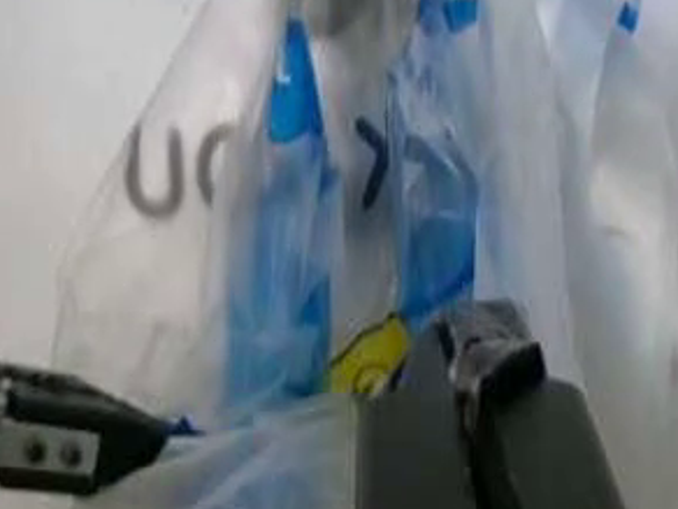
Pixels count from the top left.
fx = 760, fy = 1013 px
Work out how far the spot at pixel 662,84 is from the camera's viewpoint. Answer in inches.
approximately 15.0 inches
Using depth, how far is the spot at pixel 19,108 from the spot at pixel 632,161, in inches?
approximately 15.3 inches
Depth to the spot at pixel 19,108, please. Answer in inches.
approximately 20.0 inches
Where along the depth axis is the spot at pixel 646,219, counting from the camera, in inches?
approximately 11.1 inches
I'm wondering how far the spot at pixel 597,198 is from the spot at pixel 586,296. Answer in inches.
approximately 1.1 inches
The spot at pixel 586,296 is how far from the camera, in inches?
approximately 11.3 inches
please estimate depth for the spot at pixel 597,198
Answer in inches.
approximately 11.3 inches
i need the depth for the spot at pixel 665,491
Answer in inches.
approximately 10.6 inches
